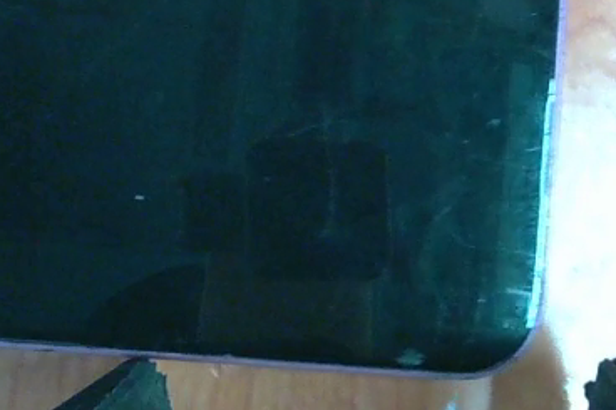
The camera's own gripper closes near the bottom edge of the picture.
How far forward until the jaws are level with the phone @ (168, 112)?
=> 0.6 in
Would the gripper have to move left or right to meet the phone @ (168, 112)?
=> Left
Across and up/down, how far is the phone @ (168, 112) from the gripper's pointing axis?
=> 1.2 in left, 1.5 in up
